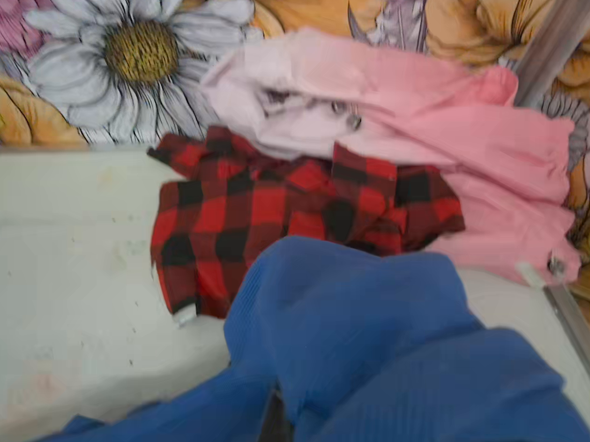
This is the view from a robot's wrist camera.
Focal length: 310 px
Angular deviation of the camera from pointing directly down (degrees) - 36°
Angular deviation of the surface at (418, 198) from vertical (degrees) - 76°
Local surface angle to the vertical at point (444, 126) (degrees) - 55°
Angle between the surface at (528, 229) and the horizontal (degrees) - 10°
